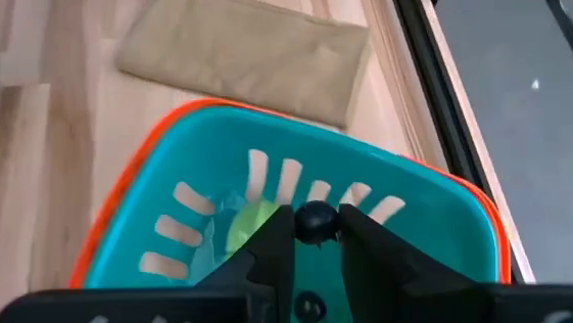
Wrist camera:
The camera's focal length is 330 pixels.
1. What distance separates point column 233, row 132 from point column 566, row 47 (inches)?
Best guess: 75.6 in.
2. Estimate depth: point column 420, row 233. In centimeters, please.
The camera is 23.8 cm from point column 420, row 233.
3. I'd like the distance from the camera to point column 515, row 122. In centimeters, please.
Estimated at 136.2 cm.
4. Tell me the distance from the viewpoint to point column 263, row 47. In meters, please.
Estimated at 0.330 m.
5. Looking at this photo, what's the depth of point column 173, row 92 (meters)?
Estimated at 0.315 m.
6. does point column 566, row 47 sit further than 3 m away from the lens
no
